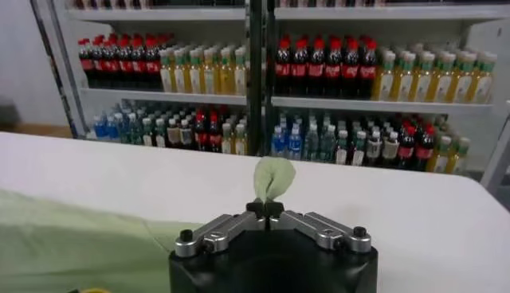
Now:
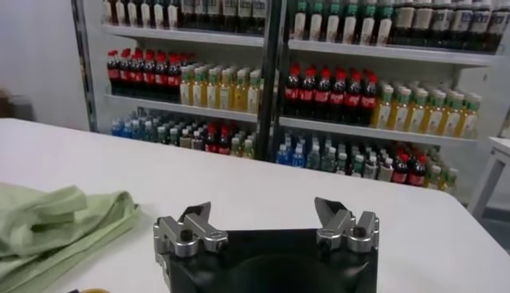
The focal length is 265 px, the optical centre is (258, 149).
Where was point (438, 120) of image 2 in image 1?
[447, 86]
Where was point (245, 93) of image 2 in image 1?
[231, 74]
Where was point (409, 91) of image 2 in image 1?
[414, 55]
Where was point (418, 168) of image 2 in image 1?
[426, 140]
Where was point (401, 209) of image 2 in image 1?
[416, 206]
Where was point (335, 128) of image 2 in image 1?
[332, 104]
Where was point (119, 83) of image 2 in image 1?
[96, 75]
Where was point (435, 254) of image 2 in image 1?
[467, 270]
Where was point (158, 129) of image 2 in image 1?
[144, 121]
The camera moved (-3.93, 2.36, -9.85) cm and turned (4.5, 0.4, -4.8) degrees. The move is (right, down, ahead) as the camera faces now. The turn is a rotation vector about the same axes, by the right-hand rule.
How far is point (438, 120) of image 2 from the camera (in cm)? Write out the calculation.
In image 1: (447, 86)
Lens distortion: small
Without the rotation = (447, 86) rotated by (-4.5, -0.4, 4.8) degrees = (445, 123)
Parallax in x = 445 - 438 = 7 px, too small to triangulate
Depth: about 116.8 cm
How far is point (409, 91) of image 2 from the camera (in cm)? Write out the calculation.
In image 1: (414, 55)
Lens distortion: small
Without the rotation = (414, 55) rotated by (-4.5, -0.4, 4.8) degrees = (414, 91)
Parallax in x = 414 - 409 = 5 px, too small to triangulate
Depth: about 116.7 cm
